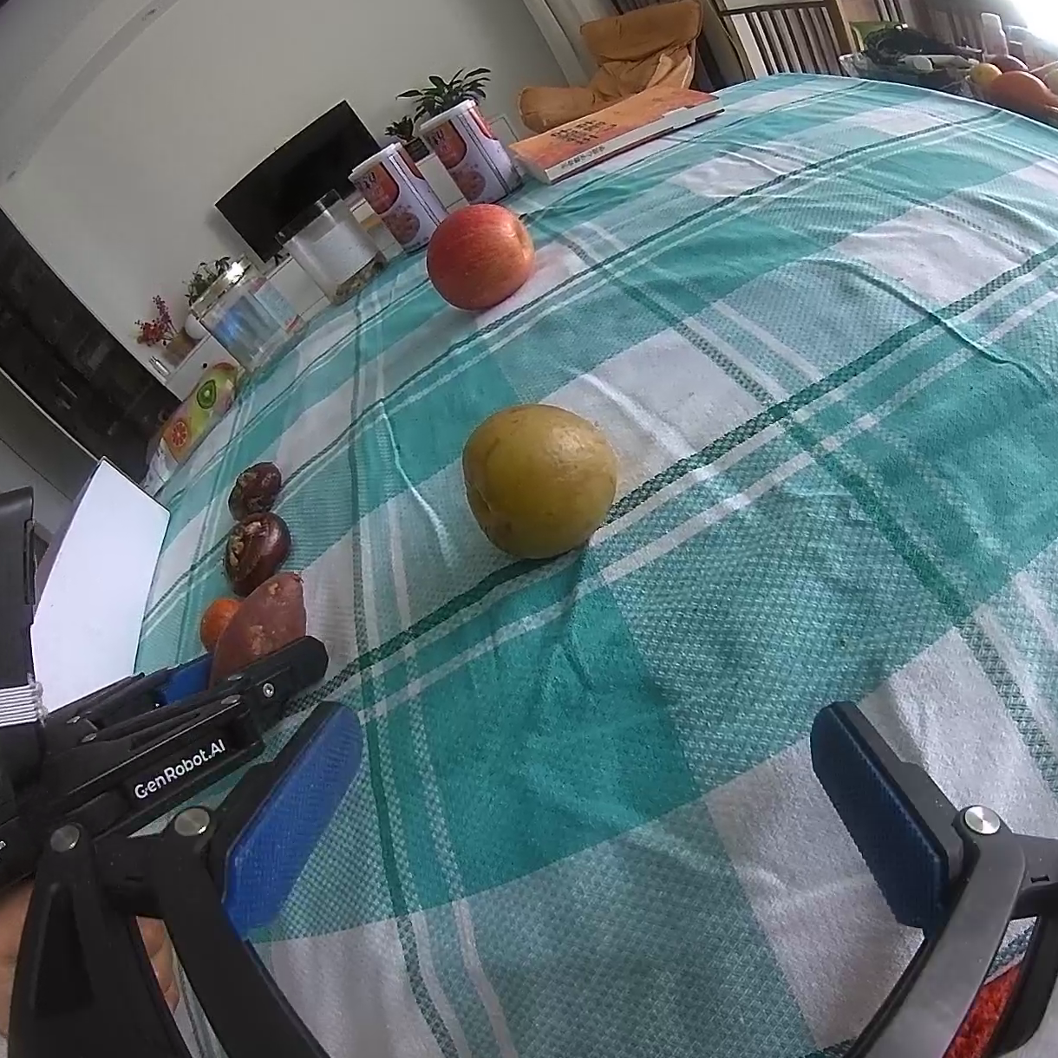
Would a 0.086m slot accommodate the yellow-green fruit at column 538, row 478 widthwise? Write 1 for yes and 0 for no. 1
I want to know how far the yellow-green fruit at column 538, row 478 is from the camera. 15.0cm
